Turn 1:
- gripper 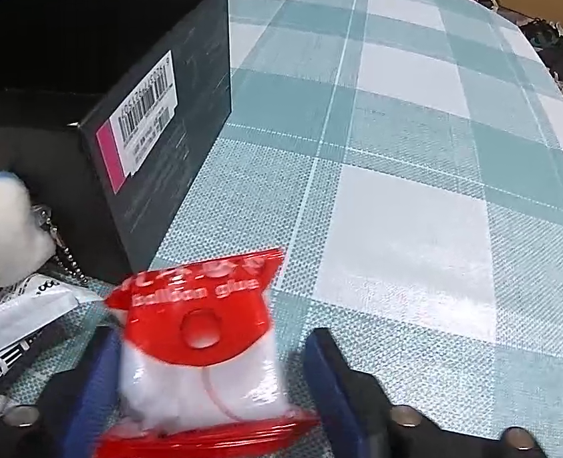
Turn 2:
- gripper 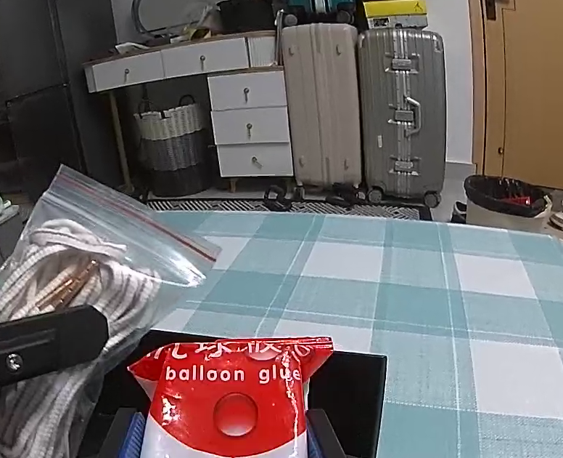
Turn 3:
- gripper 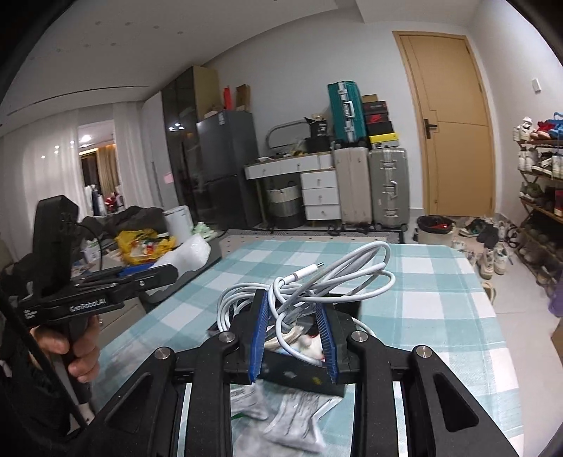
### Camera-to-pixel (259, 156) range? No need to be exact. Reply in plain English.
The camera depth at pixel (259, 156) is 255 cm.

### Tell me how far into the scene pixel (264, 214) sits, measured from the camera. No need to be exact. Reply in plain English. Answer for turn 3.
The depth of pixel (264, 214) is 251 cm.

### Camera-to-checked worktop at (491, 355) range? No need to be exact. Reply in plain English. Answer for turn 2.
Along the camera's viewing axis, the checked worktop at (491, 355) is 29 cm out.

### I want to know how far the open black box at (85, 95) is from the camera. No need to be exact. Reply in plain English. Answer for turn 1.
Along the camera's viewing axis, the open black box at (85, 95) is 22 cm out.

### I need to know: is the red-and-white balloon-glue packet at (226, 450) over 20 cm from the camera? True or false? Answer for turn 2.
false

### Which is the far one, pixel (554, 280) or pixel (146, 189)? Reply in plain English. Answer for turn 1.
Of pixel (554, 280) and pixel (146, 189), the one sitting further away is pixel (554, 280).

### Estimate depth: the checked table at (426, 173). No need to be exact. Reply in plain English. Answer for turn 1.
The distance from the camera to the checked table at (426, 173) comes out to 20 cm.

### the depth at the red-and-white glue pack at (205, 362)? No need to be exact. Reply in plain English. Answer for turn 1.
The z-distance from the camera to the red-and-white glue pack at (205, 362) is 10 cm.

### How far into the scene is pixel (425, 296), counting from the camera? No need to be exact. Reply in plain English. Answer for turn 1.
The depth of pixel (425, 296) is 15 cm.

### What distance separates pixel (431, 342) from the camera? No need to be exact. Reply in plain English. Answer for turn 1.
The distance between the lens and pixel (431, 342) is 14 cm.

